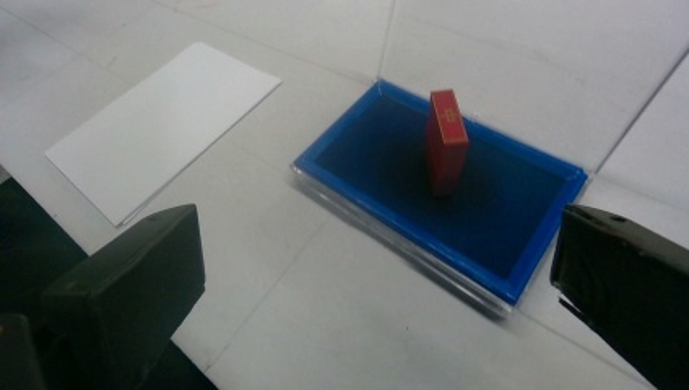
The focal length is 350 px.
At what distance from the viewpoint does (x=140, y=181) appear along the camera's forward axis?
23.4cm

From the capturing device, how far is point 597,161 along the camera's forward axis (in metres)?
0.20

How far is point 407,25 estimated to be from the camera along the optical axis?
287 mm

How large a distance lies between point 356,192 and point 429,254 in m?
0.05

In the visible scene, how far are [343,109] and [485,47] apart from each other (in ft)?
0.38

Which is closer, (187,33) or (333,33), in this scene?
(333,33)

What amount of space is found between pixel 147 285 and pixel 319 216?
0.454ft

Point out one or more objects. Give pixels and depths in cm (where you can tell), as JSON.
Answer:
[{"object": "clear lid", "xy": [522, 67]}, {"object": "red block", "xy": [446, 142], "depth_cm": 14.8}, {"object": "box", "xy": [390, 220], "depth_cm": 17.8}]

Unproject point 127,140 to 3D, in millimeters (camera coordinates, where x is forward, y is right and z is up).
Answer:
(256, -158, 39)

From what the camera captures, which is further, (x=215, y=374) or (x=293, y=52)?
(x=293, y=52)

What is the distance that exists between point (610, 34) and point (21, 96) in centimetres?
47.1

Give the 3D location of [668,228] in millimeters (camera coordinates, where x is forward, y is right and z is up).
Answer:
(175, 162, -17)

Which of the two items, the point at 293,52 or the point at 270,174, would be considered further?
the point at 293,52

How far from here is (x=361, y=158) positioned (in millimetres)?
201

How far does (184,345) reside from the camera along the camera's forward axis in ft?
0.57

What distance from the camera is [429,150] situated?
0.18m

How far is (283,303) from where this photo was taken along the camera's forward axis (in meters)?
0.18

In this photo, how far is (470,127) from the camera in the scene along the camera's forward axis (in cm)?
20.2
